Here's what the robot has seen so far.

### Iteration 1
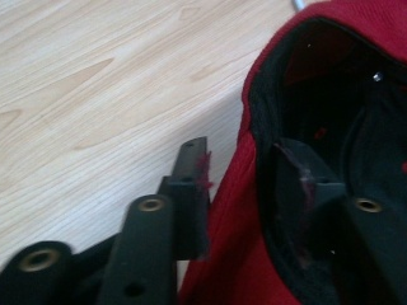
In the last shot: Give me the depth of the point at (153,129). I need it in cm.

17.7 cm


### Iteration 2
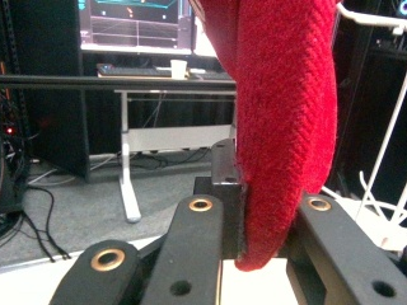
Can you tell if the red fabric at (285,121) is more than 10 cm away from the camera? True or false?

false

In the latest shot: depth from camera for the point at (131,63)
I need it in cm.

147.7 cm


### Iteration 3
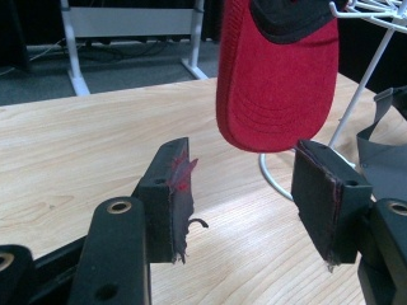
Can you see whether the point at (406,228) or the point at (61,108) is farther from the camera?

the point at (61,108)

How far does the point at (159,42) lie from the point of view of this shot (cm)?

214.4 cm

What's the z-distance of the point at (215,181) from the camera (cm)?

32.7 cm

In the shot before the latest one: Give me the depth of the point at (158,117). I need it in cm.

188.1 cm

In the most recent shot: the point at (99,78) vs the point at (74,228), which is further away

the point at (99,78)

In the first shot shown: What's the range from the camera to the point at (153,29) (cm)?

21.6 cm

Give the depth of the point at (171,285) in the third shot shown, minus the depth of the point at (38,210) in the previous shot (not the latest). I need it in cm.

-124.8 cm

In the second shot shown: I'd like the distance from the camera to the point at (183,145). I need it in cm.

178.5 cm

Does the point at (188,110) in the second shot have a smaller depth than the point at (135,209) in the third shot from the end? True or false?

false

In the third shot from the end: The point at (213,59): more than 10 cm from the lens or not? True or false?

true

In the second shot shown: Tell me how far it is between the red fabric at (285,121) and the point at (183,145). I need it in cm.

172.6 cm

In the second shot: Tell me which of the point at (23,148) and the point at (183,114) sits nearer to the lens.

the point at (23,148)

